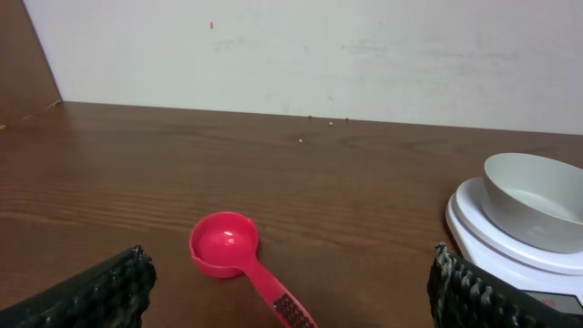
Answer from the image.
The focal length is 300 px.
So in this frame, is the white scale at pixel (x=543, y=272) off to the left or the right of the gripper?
right
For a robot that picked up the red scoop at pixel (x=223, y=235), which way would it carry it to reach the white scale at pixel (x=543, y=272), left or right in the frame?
right
